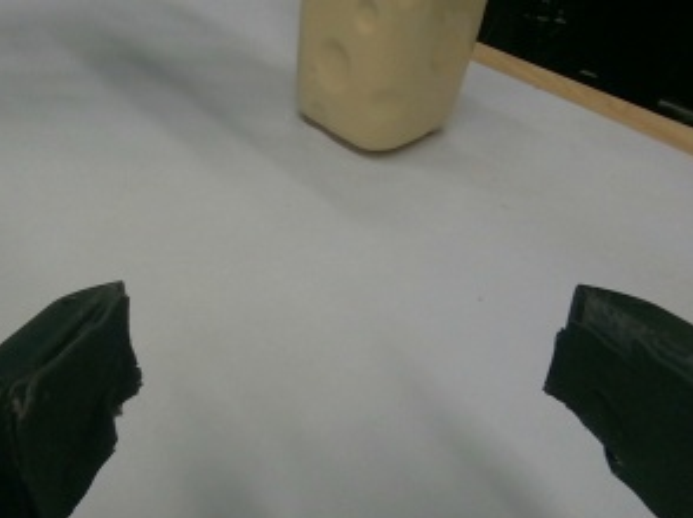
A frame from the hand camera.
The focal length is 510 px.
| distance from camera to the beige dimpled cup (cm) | 27.2 |
